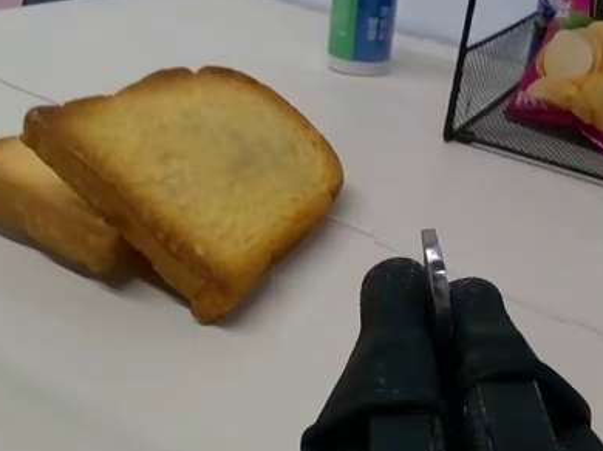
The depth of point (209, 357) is 0.242 meters.
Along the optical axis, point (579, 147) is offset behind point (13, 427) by 0.222 meters.
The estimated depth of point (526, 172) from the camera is 0.401 meters.
